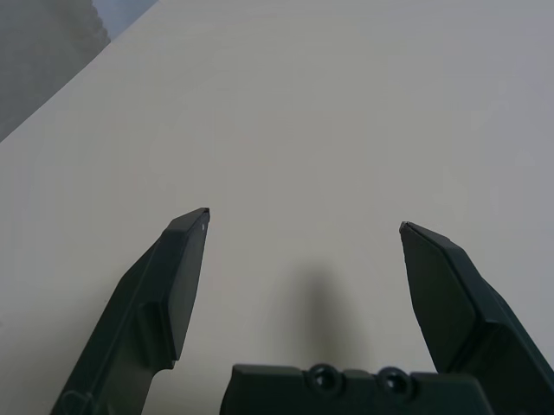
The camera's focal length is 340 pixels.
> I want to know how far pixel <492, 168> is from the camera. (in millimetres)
230 mm
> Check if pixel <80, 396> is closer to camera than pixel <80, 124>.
Yep
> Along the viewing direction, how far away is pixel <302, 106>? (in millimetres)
265 mm
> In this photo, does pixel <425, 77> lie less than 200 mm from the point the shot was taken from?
Nope
